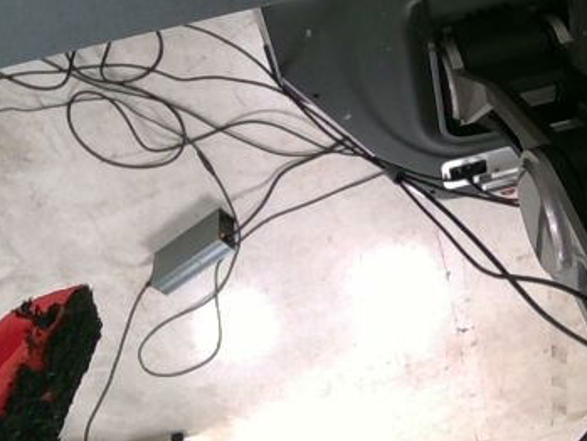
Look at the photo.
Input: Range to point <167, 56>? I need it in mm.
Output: 1208 mm
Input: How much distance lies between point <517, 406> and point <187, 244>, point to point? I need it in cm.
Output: 122.2 cm
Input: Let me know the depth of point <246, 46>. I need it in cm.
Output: 119.9 cm
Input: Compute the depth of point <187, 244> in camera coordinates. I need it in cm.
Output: 148.0 cm
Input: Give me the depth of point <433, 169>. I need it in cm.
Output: 105.7 cm
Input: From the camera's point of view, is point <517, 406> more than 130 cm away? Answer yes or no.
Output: yes
